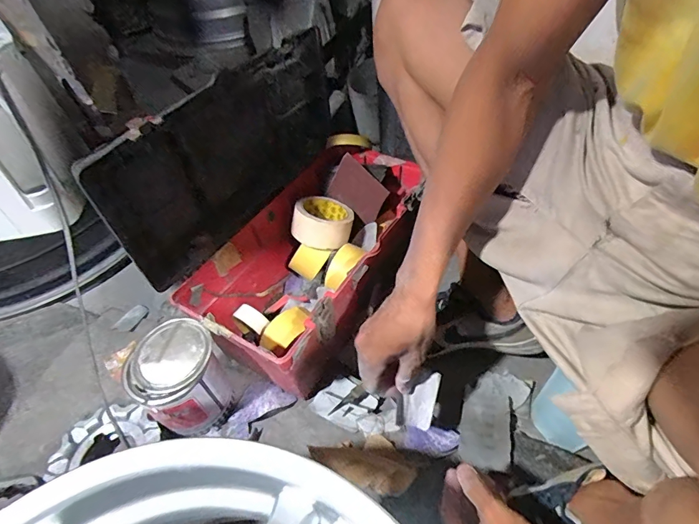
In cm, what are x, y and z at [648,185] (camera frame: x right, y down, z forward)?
(22.6, -5.8, 29.9)

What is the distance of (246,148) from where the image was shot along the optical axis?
600mm

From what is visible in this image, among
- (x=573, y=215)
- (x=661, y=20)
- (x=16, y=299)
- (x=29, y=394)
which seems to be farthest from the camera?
(x=16, y=299)

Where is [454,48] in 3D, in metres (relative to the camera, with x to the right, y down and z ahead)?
(0.112, -0.227, 0.425)

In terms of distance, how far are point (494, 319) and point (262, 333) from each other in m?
0.33

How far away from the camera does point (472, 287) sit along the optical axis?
2.075 feet

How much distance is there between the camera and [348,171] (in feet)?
2.25

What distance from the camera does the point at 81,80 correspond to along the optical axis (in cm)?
39.8

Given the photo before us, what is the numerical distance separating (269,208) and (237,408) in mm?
306

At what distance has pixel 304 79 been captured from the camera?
641 mm

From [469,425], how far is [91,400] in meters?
0.55

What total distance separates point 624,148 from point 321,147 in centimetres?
49.4

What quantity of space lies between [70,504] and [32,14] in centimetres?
42.0

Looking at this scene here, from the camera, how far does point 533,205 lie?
16.62 inches

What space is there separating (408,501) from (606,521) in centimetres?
22.9

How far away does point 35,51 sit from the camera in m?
0.39

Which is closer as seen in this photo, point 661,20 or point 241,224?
point 661,20

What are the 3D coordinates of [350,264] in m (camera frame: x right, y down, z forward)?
(0.002, 0.004, 0.642)

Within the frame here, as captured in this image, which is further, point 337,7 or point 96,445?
point 337,7

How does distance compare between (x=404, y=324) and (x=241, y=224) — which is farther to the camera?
(x=241, y=224)

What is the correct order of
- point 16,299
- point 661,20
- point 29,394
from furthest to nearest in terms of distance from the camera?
point 16,299 > point 29,394 > point 661,20

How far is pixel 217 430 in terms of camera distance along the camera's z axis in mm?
569

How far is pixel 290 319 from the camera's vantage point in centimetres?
58.3
